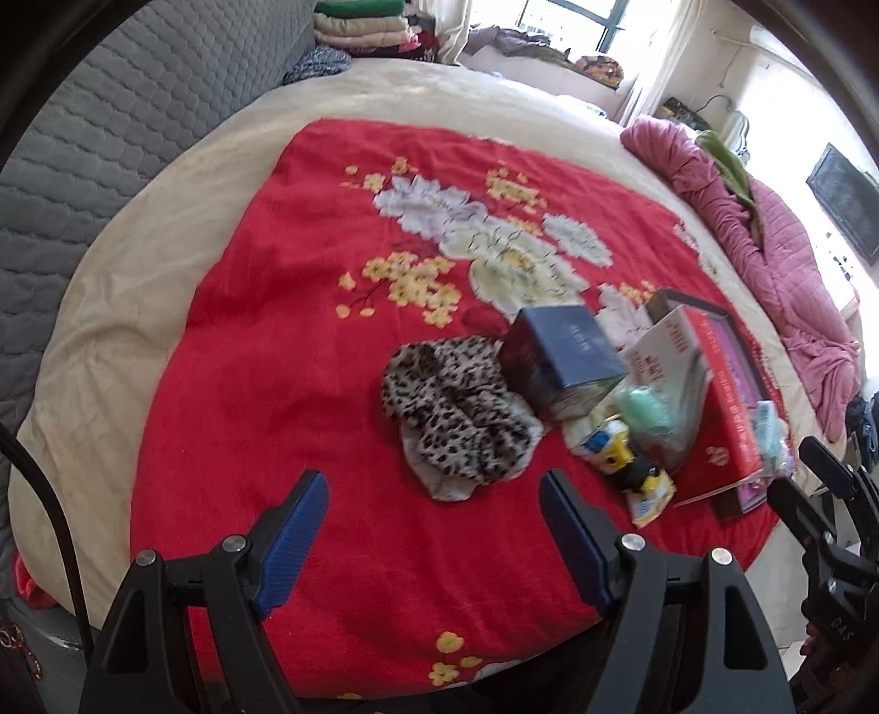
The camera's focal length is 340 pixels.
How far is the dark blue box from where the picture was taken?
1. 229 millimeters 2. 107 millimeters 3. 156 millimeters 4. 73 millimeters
1
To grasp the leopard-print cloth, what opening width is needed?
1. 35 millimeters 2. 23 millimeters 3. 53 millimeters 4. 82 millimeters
4
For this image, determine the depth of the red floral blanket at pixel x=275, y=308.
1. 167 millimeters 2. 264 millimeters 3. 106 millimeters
2
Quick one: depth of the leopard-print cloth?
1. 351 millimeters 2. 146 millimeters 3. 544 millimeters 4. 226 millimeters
4
